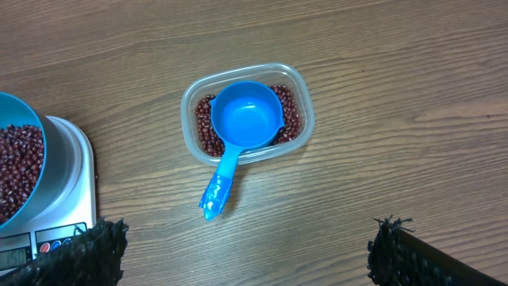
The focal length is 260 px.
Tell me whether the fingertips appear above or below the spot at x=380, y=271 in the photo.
above
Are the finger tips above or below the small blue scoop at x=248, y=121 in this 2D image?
below
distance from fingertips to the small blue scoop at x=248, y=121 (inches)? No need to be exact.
11 in
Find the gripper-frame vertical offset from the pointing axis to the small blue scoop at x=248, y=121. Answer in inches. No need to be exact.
down by 2 in
